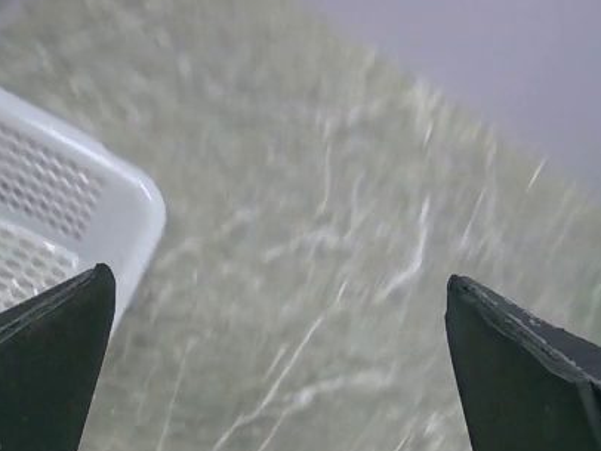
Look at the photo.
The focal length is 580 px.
Prompt: Is the point at x=376, y=363 out past 30 centimeters from the camera?
Response: yes

Prompt: what is distance between the point at x=179, y=14 and the point at x=341, y=426
Answer in centimeters. Roughly is fine. Reply in plain English.
Response: Somewhere around 45 centimeters.

Prompt: Depth of the point at x=11, y=408 from the viewer in centimeters? Roughly is fine. Reply in plain English.
Response: Estimated at 10 centimeters.

Prompt: What depth does the camera see the point at x=255, y=164 at in centimeters? Roughly is fine. Reply in plain English.
Response: Roughly 58 centimeters from the viewpoint.

